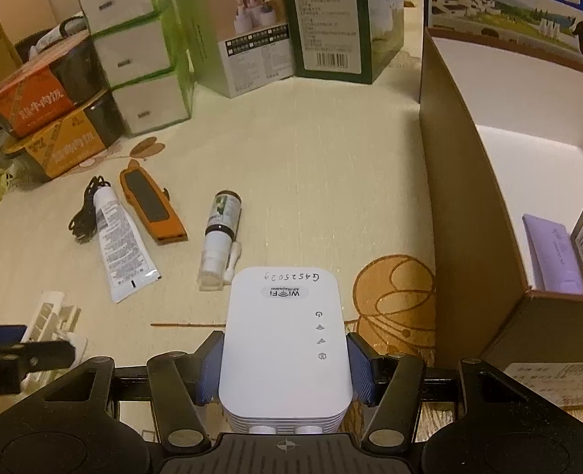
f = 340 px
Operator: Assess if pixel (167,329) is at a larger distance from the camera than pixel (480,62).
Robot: No.
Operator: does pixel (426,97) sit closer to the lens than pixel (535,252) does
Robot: No.
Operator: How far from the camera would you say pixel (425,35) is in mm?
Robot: 297
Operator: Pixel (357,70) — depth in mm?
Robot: 463
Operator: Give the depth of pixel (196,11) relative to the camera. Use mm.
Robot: 409
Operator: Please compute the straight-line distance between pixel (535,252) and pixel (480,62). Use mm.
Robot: 227
